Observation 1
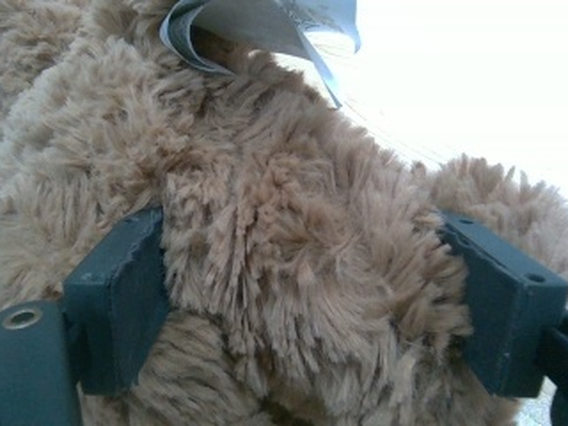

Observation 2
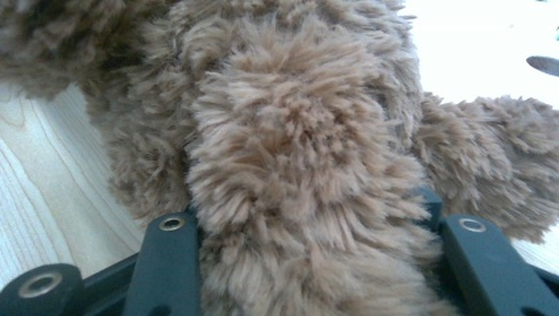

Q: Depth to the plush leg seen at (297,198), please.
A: 6.7 cm
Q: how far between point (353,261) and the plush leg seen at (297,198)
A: 1.9 cm
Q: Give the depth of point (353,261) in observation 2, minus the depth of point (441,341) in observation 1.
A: -2.2 cm
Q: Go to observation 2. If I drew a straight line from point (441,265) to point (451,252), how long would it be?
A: 0.6 cm
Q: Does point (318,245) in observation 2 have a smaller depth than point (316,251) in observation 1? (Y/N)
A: Y
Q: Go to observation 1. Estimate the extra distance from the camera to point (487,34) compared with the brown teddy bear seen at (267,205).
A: 22.3 cm
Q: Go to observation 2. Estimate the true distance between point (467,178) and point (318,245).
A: 5.7 cm
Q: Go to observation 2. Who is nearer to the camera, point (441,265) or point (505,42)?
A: Point (441,265)
